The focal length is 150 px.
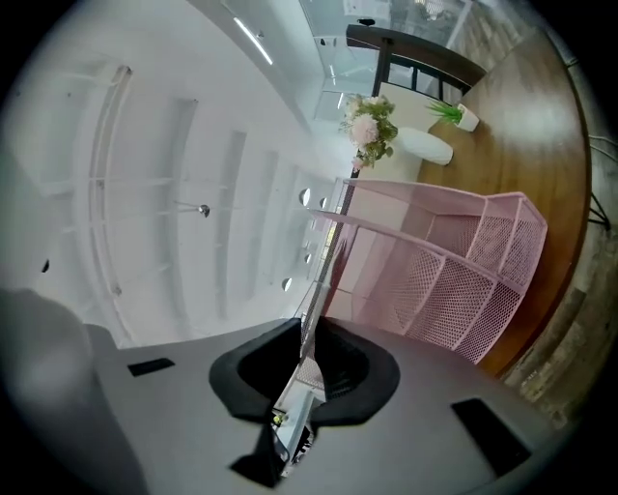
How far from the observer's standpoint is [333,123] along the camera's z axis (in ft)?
8.830

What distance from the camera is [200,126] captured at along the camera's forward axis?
5.661ft

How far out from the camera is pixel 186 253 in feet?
7.937

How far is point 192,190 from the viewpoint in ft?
7.047

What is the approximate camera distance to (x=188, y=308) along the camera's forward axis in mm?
2695

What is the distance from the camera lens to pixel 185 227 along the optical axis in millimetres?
2257

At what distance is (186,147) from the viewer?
5.547 ft

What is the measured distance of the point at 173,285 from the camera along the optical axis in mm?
2225

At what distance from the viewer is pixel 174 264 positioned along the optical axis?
7.155 ft
